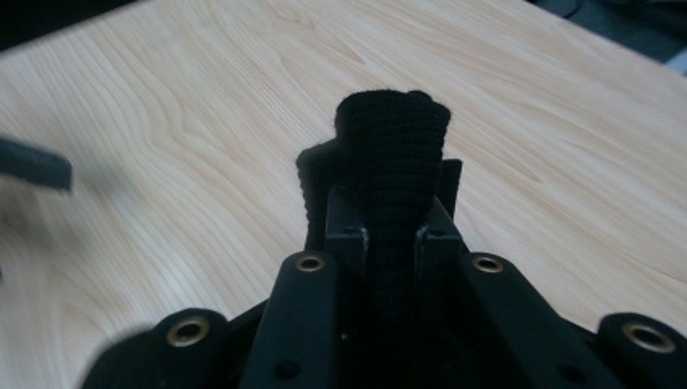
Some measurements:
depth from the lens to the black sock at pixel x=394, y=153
8.1 cm

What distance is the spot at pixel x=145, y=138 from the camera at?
27.3 cm

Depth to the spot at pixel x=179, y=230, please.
22.9 cm

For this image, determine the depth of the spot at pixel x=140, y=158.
26.2 cm

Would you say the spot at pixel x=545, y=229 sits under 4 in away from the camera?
nope

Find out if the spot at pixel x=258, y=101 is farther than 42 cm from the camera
nope

